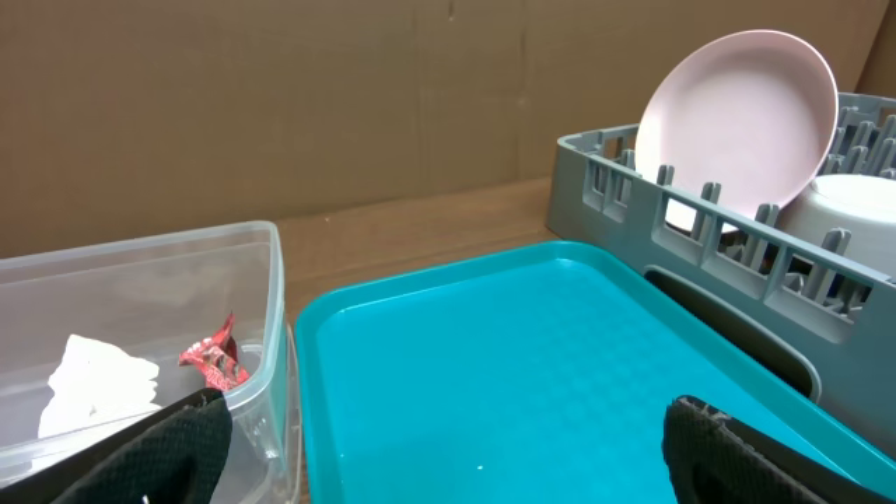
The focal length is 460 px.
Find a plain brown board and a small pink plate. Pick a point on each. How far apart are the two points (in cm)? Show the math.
Plain brown board: pixel (203, 112), depth: about 50.8 cm
Small pink plate: pixel (738, 121), depth: about 42.4 cm
Gap across the image: about 54.9 cm
Depth gap = 50.8 - 42.4 = 8.4 cm
Distance = sqrt(gap across the image^2 + depth gap^2) = sqrt(54.9^2 + 8.4^2) = 55.5 cm
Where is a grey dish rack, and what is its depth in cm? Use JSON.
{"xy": [794, 301], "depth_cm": 29.3}
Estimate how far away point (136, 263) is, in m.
0.32
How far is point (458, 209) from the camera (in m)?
0.59
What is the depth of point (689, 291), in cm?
36.7
